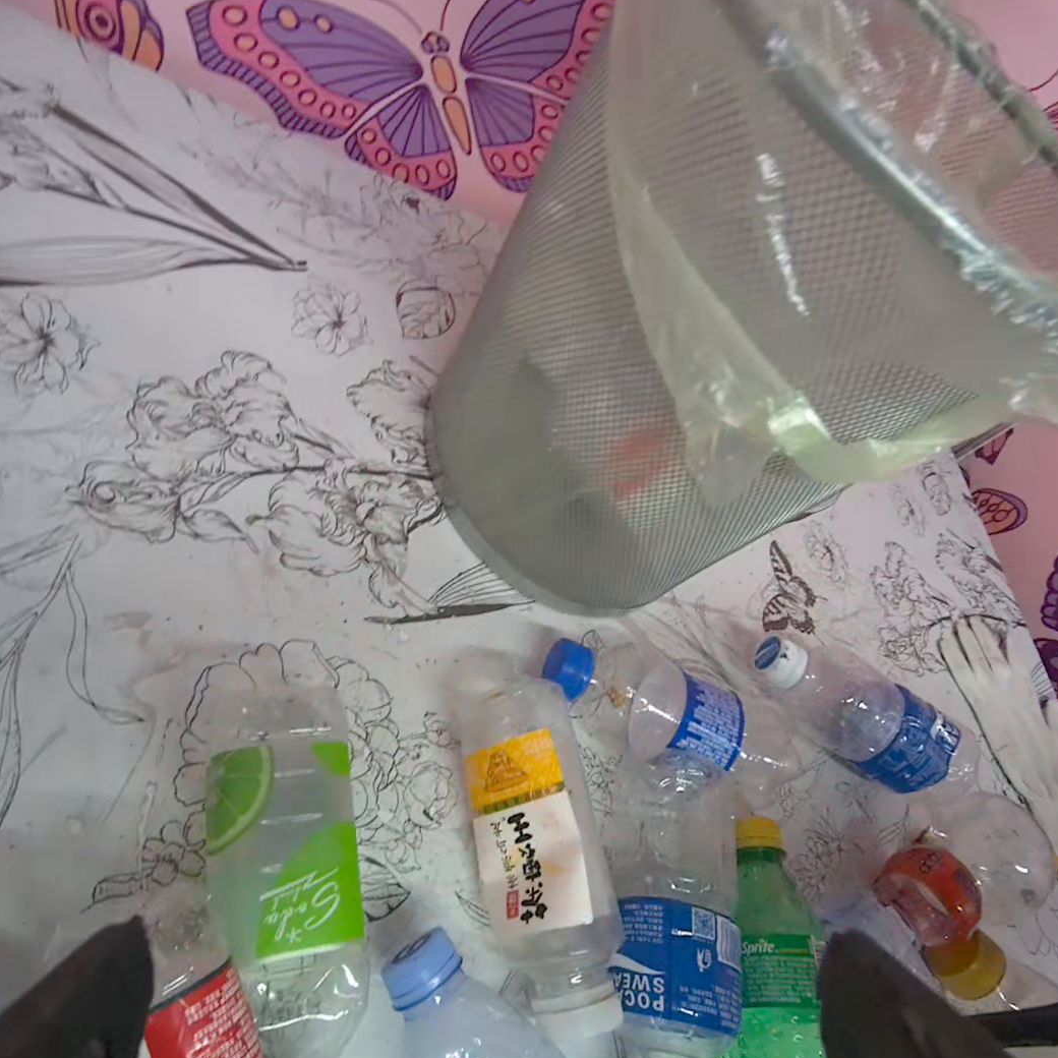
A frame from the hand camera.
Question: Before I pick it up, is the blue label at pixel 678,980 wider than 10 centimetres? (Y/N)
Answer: N

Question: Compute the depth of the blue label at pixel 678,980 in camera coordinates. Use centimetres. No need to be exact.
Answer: 31 centimetres

